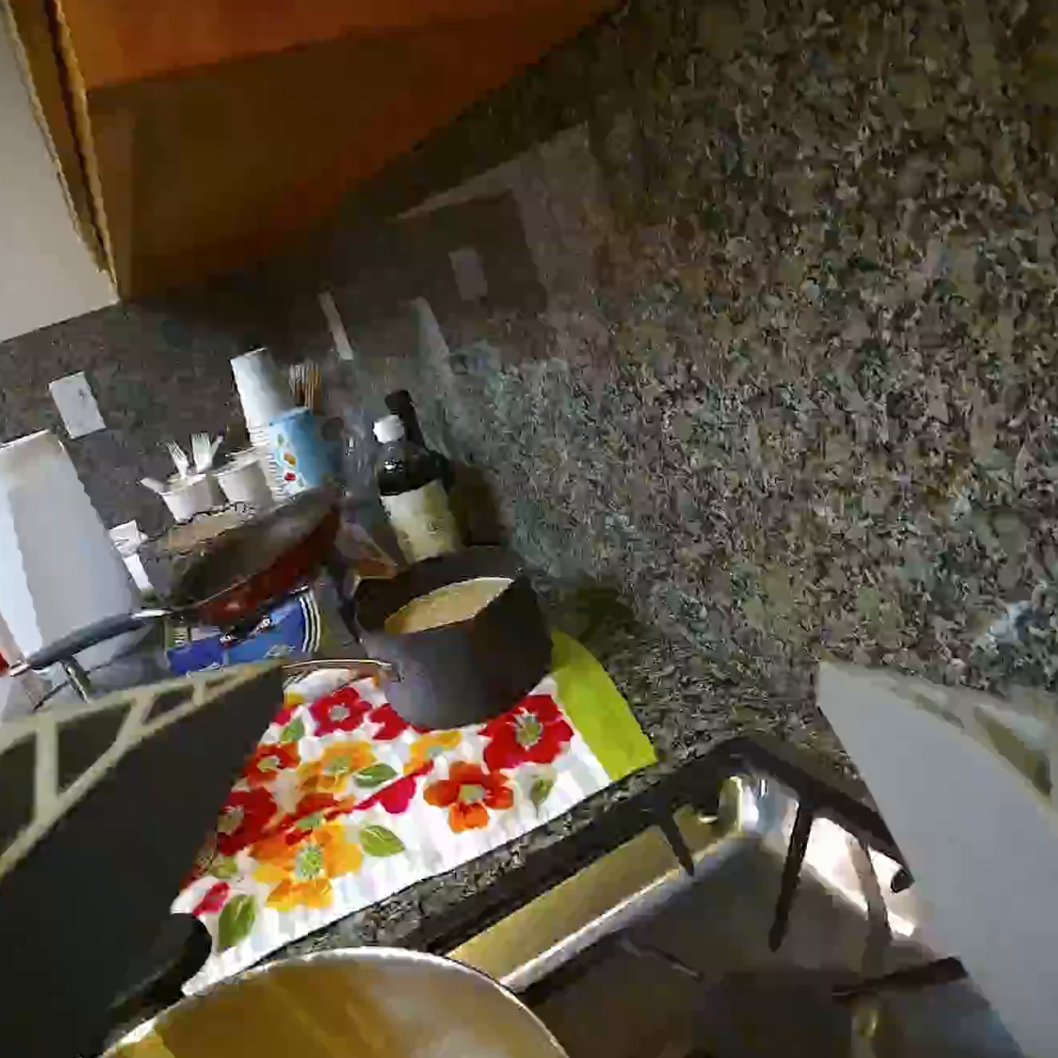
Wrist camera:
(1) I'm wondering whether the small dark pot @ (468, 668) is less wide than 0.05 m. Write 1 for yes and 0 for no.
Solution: 0
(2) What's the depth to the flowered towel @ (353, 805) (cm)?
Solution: 54.1 cm
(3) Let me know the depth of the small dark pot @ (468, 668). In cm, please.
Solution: 59.0 cm
